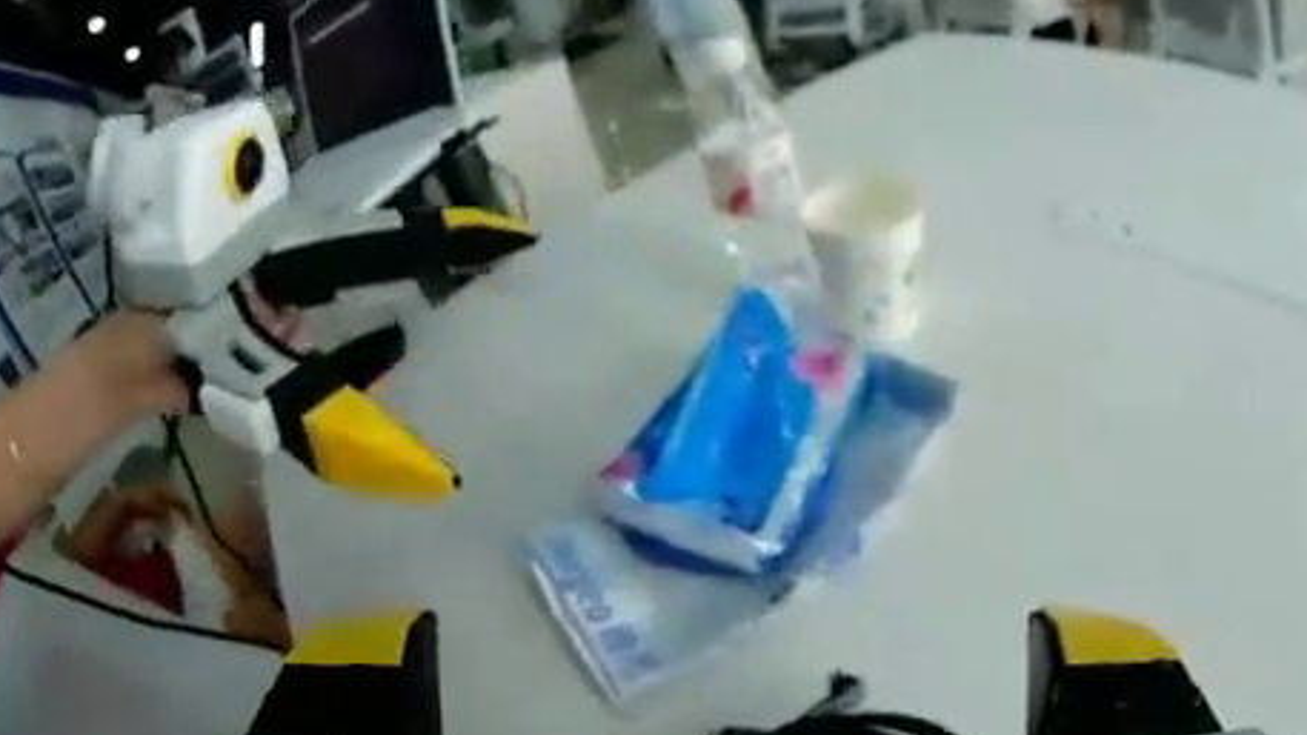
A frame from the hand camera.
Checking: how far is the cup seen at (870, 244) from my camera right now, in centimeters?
The cup seen at (870, 244) sits about 30.8 centimeters away.
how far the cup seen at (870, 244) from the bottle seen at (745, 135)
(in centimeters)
It comes to 10.9 centimeters.
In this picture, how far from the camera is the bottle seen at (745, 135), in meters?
Roughly 0.353 meters.
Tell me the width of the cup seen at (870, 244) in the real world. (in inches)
Around 2.3 inches, I'd say.
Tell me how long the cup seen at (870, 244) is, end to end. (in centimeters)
I make the cup seen at (870, 244) about 10.2 centimeters.
